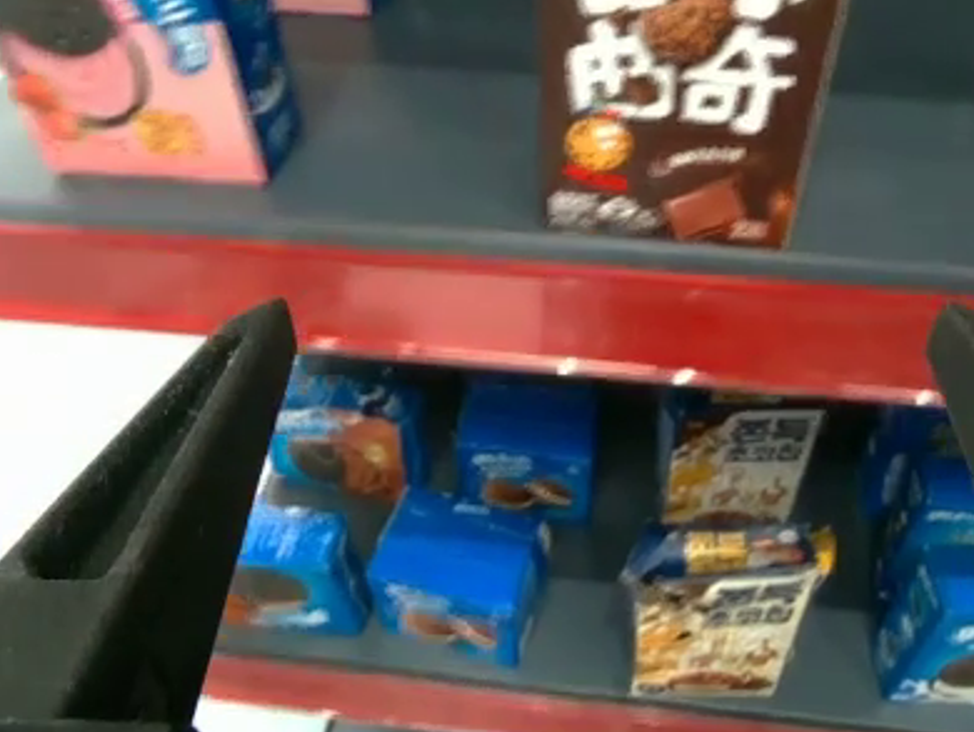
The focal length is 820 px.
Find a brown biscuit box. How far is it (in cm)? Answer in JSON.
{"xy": [693, 66], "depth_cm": 24.8}
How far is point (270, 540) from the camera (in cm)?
53.5
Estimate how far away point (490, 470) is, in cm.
62.8
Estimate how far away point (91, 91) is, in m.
0.283
